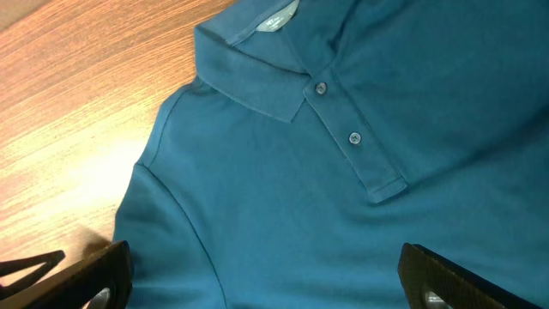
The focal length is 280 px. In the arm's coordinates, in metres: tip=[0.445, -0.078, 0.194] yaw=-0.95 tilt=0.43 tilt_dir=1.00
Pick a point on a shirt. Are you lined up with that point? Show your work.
Shirt: pixel (302, 172)
Going straight down, the gripper lands at: (305, 181)
Gap right in the picture ≈ -0.004 m
Gap up in the picture ≈ 0.009 m
Picture right, in the arm's axes = (cos(yaw), sin(yaw)) = (cos(-0.95), sin(-0.95)) = (0.582, -0.813)
Picture up, in the arm's axes = (-sin(yaw), cos(yaw)) = (0.813, 0.582)
Move = gap right · picture right + gap up · picture up = -0.004 · (0.582, -0.813) + 0.009 · (0.813, 0.582) = (0.005, 0.008) m
Goal = tip + move = (0.445, -0.078) + (0.005, 0.008) = (0.450, -0.070) m
Distance to move = √(0.005² + 0.008²) = 0.009 m
Lined up (within 0.02 m)? 0.009 < 0.02, so yes
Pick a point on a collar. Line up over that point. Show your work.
Collar: pixel (263, 86)
Going straight down, the gripper lands at: (305, 181)
Gap right in the picture ≈ -0.045 m
Gap up in the picture ≈ 0.101 m
Picture right, in the arm's axes = (cos(yaw), sin(yaw)) = (cos(-0.95), sin(-0.95)) = (0.582, -0.813)
Picture up, in the arm's axes = (-sin(yaw), cos(yaw)) = (0.813, 0.582)
Move = gap right · picture right + gap up · picture up = -0.045 · (0.582, -0.813) + 0.101 · (0.813, 0.582) = (0.056, 0.095) m
Goal = tip + move = (0.445, -0.078) + (0.056, 0.095) = (0.501, 0.017) m
Distance to move = √(0.056² + 0.095²) = 0.110 m
Lined up before moving (within 0.02 m)? 0.110 ≥ 0.02, so no
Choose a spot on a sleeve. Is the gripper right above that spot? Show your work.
Sleeve: pixel (176, 282)
Going straight down, the gripper lands at: (305, 181)
Gap right in the picture ≈ -0.151 m
Gap up in the picture ≈ -0.127 m
Picture right, in the arm's axes = (cos(yaw), sin(yaw)) = (cos(-0.95), sin(-0.95)) = (0.582, -0.813)
Picture up, in the arm's axes = (-sin(yaw), cos(yaw)) = (0.813, 0.582)
Move = gap right · picture right + gap up · picture up = -0.151 · (0.582, -0.813) + (-0.127) · (0.813, 0.582) = (-0.191, 0.049) m
Goal = tip + move = (0.445, -0.078) + (-0.191, 0.049) = (0.254, -0.029) m
Distance to move = √((-0.191)² + 0.049²) = 0.197 m
Lined up (within 0.02 m)? 0.197 ≥ 0.02, so no
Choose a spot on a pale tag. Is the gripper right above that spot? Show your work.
Pale tag: pixel (277, 21)
Going straight down, the gripper lands at: (305, 181)
Gap right in the picture ≈ -0.030 m
Gap up in the picture ≈ 0.168 m
Picture right, in the arm's axes = (cos(yaw), sin(yaw)) = (cos(-0.95), sin(-0.95)) = (0.582, -0.813)
Picture up, in the arm's axes = (-sin(yaw), cos(yaw)) = (0.813, 0.582)
Move = gap right · picture right + gap up · picture up = -0.030 · (0.582, -0.813) + 0.168 · (0.813, 0.582) = (0.119, 0.122) m
Goal = tip + move = (0.445, -0.078) + (0.119, 0.122) = (0.564, 0.044) m
Distance to move = √(0.119² + 0.122²) = 0.170 m
Lined up (within 0.02 m)? 0.170 ≥ 0.02, so no
